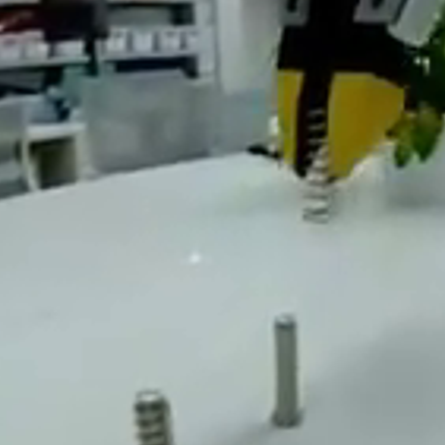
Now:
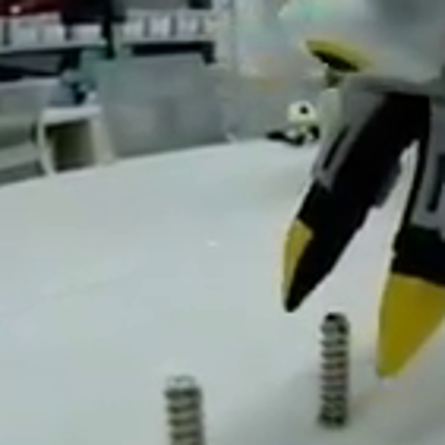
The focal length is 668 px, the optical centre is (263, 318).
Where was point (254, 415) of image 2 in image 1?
[225, 426]
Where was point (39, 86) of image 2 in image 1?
[23, 104]
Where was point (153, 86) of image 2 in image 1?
[135, 102]
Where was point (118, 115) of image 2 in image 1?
[101, 131]
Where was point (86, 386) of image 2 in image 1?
[62, 402]
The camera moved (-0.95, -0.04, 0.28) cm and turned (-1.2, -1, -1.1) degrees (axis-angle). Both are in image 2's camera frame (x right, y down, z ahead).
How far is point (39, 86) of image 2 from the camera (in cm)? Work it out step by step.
In image 1: (23, 104)
Lens distortion: too large to triangulate
Depth by eye ≈ 289.1 cm
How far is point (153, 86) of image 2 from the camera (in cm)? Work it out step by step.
In image 1: (135, 102)
Lens distortion: too large to triangulate
Depth by eye ≈ 227.5 cm
